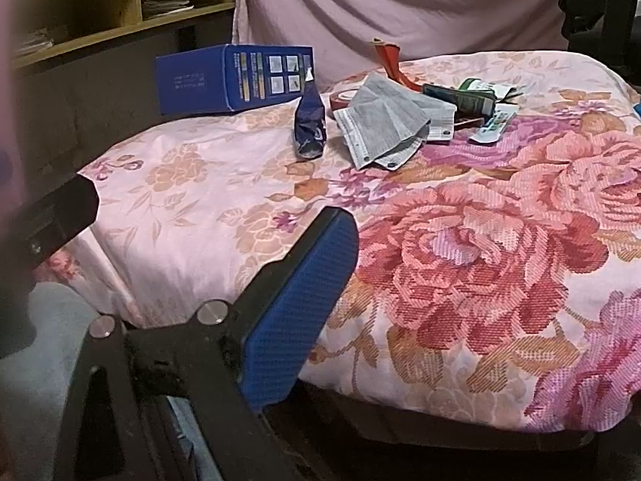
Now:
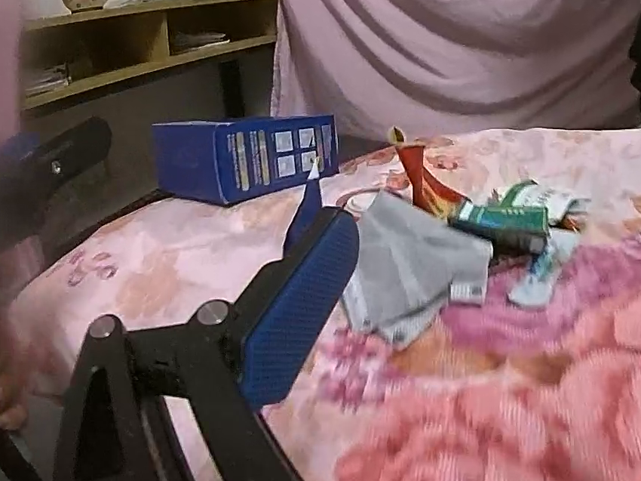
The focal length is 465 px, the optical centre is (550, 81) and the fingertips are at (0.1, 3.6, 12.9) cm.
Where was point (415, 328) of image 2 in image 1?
[403, 158]
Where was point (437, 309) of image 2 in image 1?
[418, 144]
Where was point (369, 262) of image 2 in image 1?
[367, 117]
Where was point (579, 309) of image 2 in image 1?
[520, 145]
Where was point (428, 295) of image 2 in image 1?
[413, 132]
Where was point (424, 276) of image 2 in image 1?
[409, 121]
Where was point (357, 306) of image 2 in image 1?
[359, 149]
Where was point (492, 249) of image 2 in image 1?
[456, 108]
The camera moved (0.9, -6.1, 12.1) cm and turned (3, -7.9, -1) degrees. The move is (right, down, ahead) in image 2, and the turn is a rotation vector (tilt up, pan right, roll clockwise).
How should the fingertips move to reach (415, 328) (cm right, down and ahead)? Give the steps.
Match in image 1: (403, 158)
Lens distortion: too large to triangulate
Depth by eye ~ 22.0 cm
Right of the camera ~ -7.3 cm
Down from the camera ~ 13.5 cm
Offset = (right, down, depth) - fingertips = (-7.3, 13.5, 22.0) - (0.1, 3.6, 12.9) = (-7.4, 9.9, 9.1) cm
Between the fingers? no
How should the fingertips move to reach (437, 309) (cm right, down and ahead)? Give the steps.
Match in image 1: (418, 144)
Lens distortion: too large to triangulate
Depth by eye ~ 23.1 cm
Right of the camera ~ -6.3 cm
Down from the camera ~ 12.7 cm
Offset = (right, down, depth) - fingertips = (-6.3, 12.7, 23.1) - (0.1, 3.6, 12.9) = (-6.4, 9.1, 10.2) cm
Between the fingers? no
